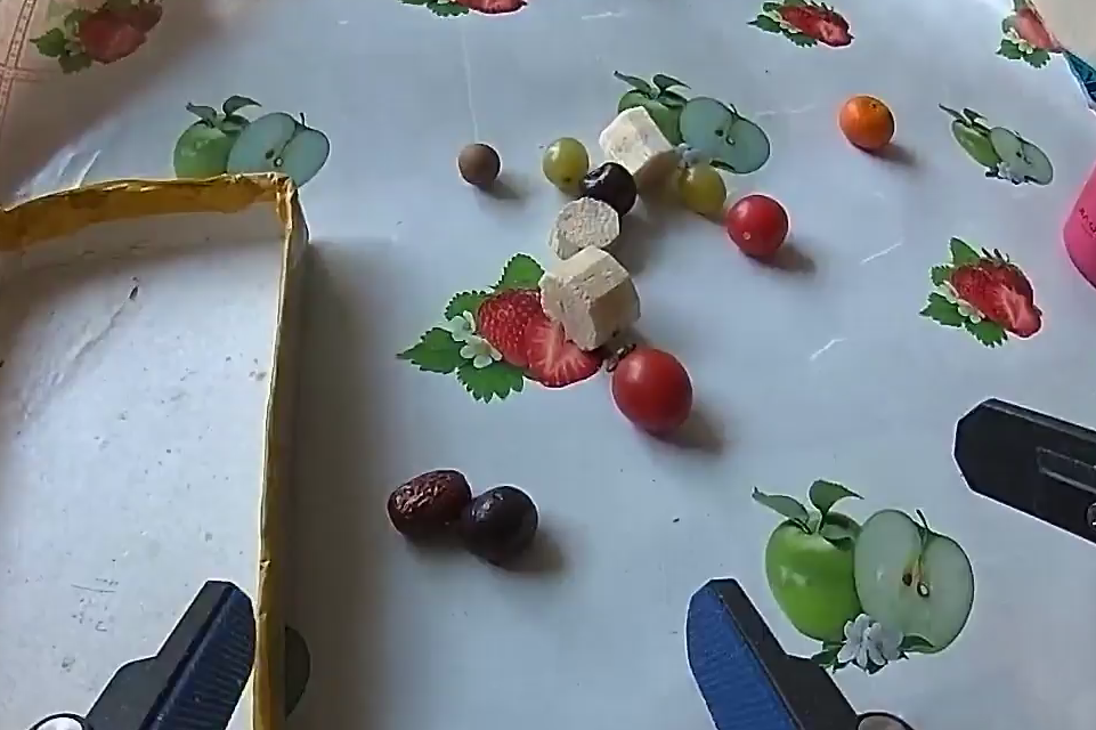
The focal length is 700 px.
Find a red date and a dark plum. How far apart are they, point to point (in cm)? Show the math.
Red date: pixel (428, 503), depth ≈ 23.9 cm
Dark plum: pixel (502, 524), depth ≈ 23.3 cm
Offset in the image plane ≈ 2.6 cm
Depth offset = 23.9 - 23.3 = 0.6 cm
Straight-line distance = √(offset in the image plane² + depth offset²) = √(2.6² + 0.6²) = 2.7 cm
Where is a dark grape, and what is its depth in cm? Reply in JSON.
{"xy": [608, 187], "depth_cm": 31.9}
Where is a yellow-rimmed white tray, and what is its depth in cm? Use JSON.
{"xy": [277, 387], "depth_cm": 23.7}
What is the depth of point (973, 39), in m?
0.429
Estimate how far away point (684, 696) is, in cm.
21.0
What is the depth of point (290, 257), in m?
0.274
